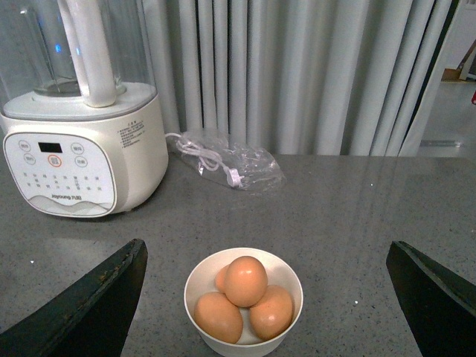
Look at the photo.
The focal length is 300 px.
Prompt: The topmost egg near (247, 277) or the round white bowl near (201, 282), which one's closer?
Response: The topmost egg

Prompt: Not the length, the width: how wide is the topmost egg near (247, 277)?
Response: 40 mm

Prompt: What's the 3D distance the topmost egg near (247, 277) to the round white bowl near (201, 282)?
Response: 72 mm

